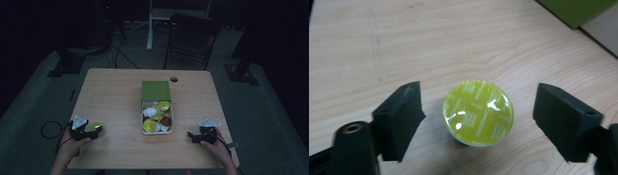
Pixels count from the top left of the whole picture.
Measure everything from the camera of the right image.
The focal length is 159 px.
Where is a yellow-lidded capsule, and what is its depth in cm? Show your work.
Pixel: (477, 111)
Endpoints: (450, 132), (505, 94)
Apparent size = √((505 - 450)² + (132 - 94)²) = 67 px
Real size ≈ 5.4 cm
Distance from the camera = focal length × real size / apparent size = 159 × 5.4 / 67 = 12.8 cm
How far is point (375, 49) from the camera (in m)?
0.197
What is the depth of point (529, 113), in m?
0.158
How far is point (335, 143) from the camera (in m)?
0.057
